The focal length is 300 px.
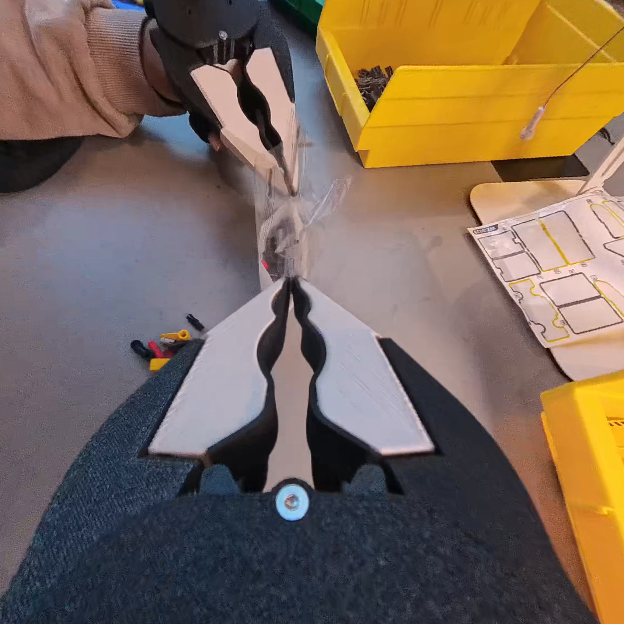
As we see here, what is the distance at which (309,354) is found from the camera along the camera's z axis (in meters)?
0.11

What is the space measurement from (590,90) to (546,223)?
12.9 cm

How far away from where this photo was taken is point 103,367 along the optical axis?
206mm

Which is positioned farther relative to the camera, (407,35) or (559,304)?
(407,35)

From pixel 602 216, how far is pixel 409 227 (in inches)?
6.95

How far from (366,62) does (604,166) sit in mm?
305

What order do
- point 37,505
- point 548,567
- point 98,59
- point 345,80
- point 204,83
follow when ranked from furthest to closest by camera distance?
point 345,80 → point 98,59 → point 204,83 → point 37,505 → point 548,567

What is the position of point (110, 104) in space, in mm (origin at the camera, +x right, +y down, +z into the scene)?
(-189, -194, 267)

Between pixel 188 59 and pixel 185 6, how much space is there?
0.03 m

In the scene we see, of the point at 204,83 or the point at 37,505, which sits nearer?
the point at 37,505

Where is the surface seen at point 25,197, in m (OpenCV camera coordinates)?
(-0.269, -0.107, 0.263)

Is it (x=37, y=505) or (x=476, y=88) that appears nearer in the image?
(x=37, y=505)

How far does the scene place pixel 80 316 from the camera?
22.0 cm

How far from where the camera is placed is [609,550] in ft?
0.52

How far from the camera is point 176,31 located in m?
0.19

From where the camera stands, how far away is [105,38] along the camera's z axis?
23.3 centimetres

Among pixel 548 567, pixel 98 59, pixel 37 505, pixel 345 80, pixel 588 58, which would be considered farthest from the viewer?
pixel 588 58

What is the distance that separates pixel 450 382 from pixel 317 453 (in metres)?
0.19

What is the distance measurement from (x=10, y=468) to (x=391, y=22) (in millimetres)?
572

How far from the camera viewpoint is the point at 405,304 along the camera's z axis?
0.853 ft

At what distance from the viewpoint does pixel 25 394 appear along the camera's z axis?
192mm

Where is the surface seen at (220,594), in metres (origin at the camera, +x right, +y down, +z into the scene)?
(-0.013, 0.040, 0.041)

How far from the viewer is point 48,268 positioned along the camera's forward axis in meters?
0.23
